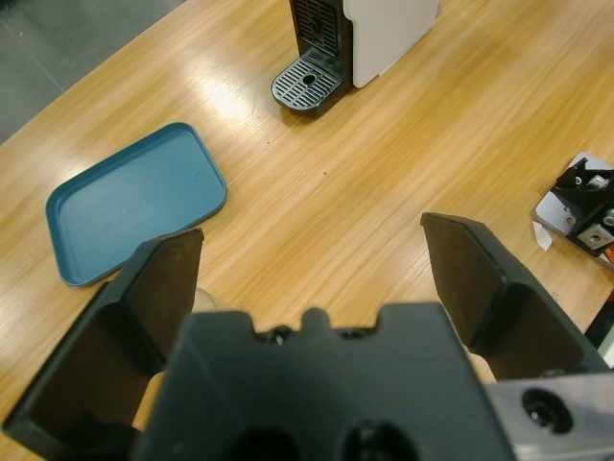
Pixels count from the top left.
The depth at the grate at pixel <303, 85> is 39.1 centimeters.
The width across the grate at pixel <303, 85> works out to 7.3 centimeters.
Going straight from the grate at pixel <303, 85> to the blue tray at pixel <160, 184> covers 24.2 centimeters.
